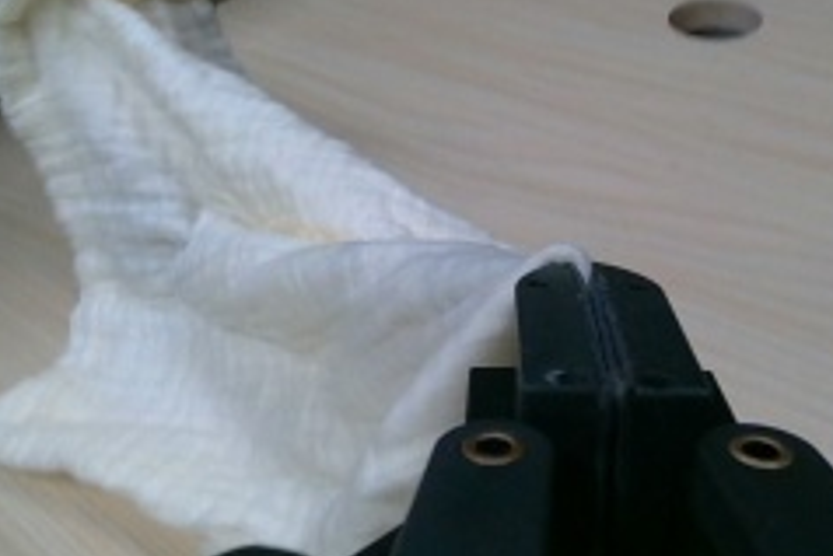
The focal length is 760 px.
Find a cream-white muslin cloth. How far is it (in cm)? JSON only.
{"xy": [292, 309], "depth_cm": 20.4}
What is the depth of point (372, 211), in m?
0.209
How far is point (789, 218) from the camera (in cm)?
29.2
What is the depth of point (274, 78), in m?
0.406
